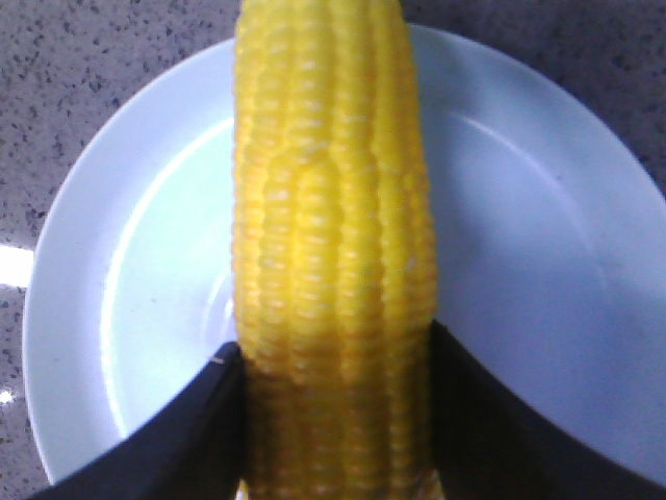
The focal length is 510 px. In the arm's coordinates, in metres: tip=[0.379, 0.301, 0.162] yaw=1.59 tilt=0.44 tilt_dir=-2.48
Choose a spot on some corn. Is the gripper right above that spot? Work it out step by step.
Corn: at (336, 273)
Where the gripper would land: (342, 378)
Gap right in the image ≈ 0.003 m
Gap up in the image ≈ 0.025 m
Image right, in the arm's axes = (cos(yaw), sin(yaw)) = (cos(1.59), sin(1.59)) = (-0.019, 1.000)
Image up, in the arm's axes = (-sin(yaw), cos(yaw)) = (-1.000, -0.019)
Move = gap right × image right + gap up × image up = 0.003 × (-0.019, 1.000) + 0.025 × (-1.000, -0.019) = (-0.025, 0.003) m
New position = tip + move = (0.379, 0.301) + (-0.025, 0.003) = (0.354, 0.304) m
Distance to move = √((-0.025)² + 0.003²) = 0.025 m
Lined up (within 0.02 m)? 0.025 ≥ 0.02, so no
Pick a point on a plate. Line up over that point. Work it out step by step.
Plate: at (552, 216)
Where the gripper would land: (342, 378)
Gap right in the image ≈ 0.048 m
Gap up in the image ≈ 0.036 m
Image right, in the arm's axes = (cos(yaw), sin(yaw)) = (cos(1.59), sin(1.59)) = (-0.019, 1.000)
Image up, in the arm's axes = (-sin(yaw), cos(yaw)) = (-1.000, -0.019)
Move = gap right × image right + gap up × image up = 0.048 × (-0.019, 1.000) + 0.036 × (-1.000, -0.019) = (-0.037, 0.047) m
New position = tip + move = (0.379, 0.301) + (-0.037, 0.047) = (0.342, 0.348) m
Distance to move = √((-0.037)² + 0.047²) = 0.060 m
Lined up before moving (within 0.02 m)? 0.060 ≥ 0.02, so no
